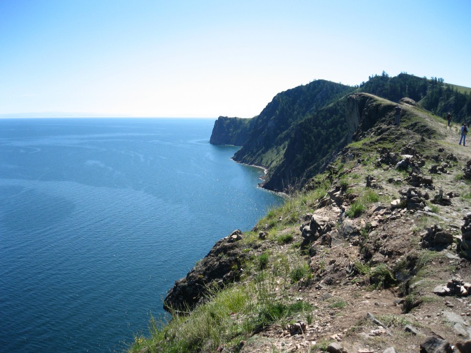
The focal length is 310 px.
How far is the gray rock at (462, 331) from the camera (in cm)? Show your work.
Edges: (452, 327), (470, 333)
Real size: about 36.4 cm
Size in pixels = sqrt((470 - 452)^2 + (333 - 327)^2) = 19 px
Distance = focal length * real size / size in pixels = 310 * 36.4 / 19 = 593.9 cm
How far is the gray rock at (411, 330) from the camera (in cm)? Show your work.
Edges: (404, 327), (417, 332)
Real size: about 28.0 cm
Size in pixels = sqrt((417 - 404)^2 + (332 - 327)^2) = 14 px
Distance = focal length * real size / size in pixels = 310 * 28.0 / 14 = 620.0 cm
